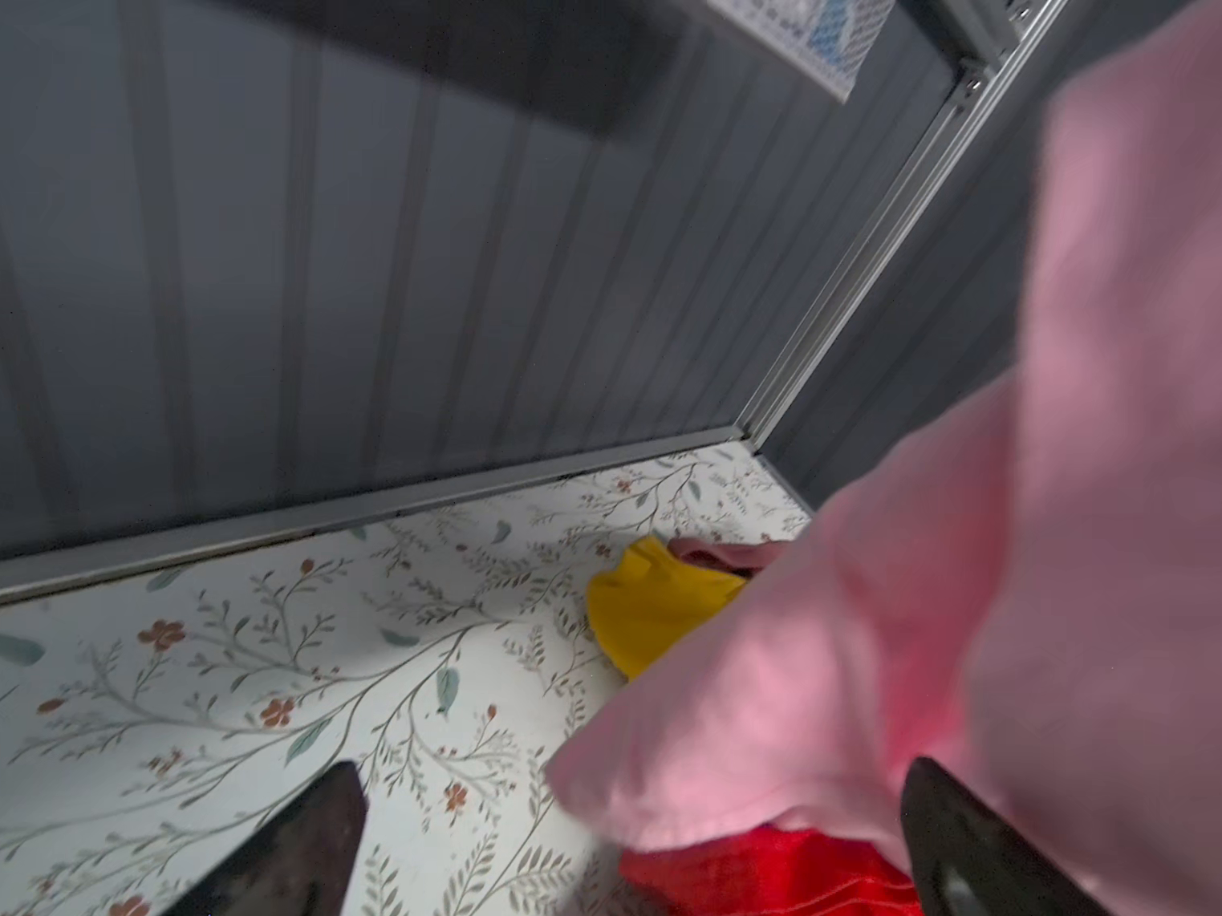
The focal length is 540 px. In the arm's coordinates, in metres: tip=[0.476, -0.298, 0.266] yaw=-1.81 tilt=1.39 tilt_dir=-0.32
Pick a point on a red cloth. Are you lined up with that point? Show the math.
Red cloth: pixel (777, 897)
Going straight down, the gripper lands: below the picture
Error right in the picture ~ 0.122 m
Error up in the picture ~ 0.034 m
Picture right, in the arm's axes = (cos(yaw), sin(yaw)) = (cos(-1.81), sin(-1.81)) = (-0.237, -0.972)
Picture up, in the arm's axes = (-sin(yaw), cos(yaw)) = (0.972, -0.237)
Move = error right * picture right + error up * picture up = 0.122 * (-0.237, -0.972) + 0.034 * (0.972, -0.237) = (0.004, -0.127) m
Target = tip + move = (0.476, -0.298) + (0.004, -0.127) = (0.480, -0.425) m
Length of the move = sqrt(0.004**2 + (-0.127)**2) = 0.127 m
Lined up (within 0.02 m)? 0.127 >= 0.02, so no
